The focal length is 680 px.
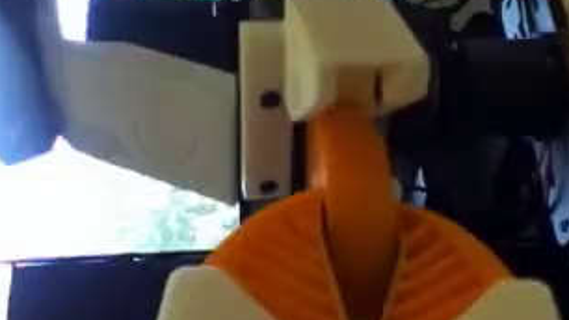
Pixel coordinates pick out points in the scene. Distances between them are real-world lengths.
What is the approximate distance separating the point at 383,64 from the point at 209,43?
7.70 inches

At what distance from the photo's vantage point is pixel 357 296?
0.176 metres

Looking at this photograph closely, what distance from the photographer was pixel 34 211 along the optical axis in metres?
3.074

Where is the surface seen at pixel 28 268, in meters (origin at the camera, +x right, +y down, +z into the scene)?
(-0.816, 0.352, 2.266)

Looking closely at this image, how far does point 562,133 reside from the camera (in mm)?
409

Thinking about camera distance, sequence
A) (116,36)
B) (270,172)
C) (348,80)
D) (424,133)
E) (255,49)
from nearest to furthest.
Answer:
(348,80) < (255,49) < (270,172) < (116,36) < (424,133)

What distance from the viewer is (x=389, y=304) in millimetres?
163

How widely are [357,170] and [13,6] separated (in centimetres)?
18.5

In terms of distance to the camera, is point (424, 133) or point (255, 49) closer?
point (255, 49)

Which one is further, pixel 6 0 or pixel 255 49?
pixel 6 0

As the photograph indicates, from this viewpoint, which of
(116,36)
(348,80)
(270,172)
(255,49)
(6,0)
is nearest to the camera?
(348,80)

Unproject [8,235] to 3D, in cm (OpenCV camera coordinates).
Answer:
(-117.7, 32.6, 303.7)

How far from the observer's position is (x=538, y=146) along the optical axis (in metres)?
0.442

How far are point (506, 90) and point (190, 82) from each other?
8.32 inches

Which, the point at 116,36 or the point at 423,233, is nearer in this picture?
the point at 423,233

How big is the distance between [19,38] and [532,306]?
0.238 m

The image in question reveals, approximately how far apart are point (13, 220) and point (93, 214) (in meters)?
0.332

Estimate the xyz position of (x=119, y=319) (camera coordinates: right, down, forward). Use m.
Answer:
(-0.507, 0.497, 2.162)

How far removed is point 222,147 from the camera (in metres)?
0.293

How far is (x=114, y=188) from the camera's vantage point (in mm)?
3122

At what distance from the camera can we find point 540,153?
1.444ft

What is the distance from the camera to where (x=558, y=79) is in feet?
1.343

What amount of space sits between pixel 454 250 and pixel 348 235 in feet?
0.090
